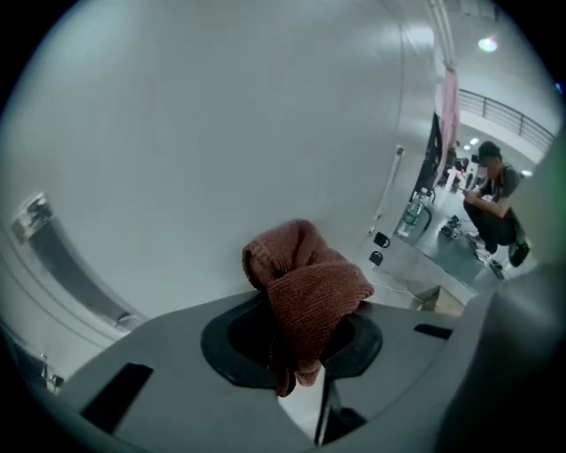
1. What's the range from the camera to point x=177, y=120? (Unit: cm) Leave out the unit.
4.1
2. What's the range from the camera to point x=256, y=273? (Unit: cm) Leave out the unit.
9.5
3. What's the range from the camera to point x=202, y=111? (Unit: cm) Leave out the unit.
4.0
